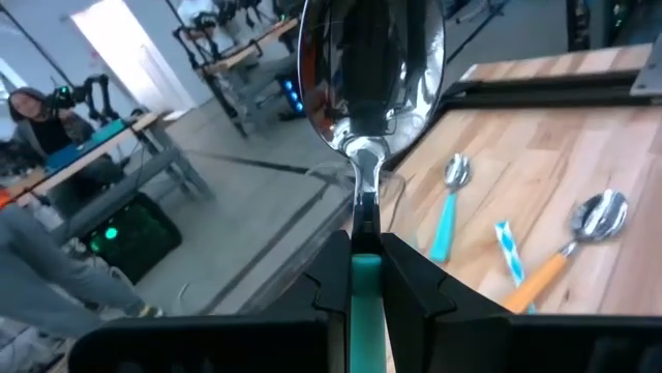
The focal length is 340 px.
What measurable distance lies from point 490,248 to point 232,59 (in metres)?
3.25

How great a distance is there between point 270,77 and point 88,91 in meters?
1.58

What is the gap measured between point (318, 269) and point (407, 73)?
0.06m

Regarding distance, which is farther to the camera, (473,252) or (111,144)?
(111,144)

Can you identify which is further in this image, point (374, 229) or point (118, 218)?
point (118, 218)

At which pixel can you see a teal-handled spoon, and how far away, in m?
(371,62), 0.088 m

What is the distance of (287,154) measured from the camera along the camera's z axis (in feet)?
9.88

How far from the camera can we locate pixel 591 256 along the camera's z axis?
32.4cm

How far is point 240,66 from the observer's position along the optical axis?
3.40m

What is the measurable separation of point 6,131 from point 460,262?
12.583ft

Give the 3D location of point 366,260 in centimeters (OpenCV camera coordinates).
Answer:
(0.9, 1.9, 9.2)

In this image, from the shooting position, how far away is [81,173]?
105.26 inches

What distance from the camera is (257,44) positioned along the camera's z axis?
322.5 cm

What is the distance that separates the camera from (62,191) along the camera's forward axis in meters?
2.54

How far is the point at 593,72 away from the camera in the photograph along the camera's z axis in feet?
1.75

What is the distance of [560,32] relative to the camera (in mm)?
2494

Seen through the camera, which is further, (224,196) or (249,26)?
(249,26)

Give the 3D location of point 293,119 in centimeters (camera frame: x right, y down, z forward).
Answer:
(-45.0, -76.5, 366.3)
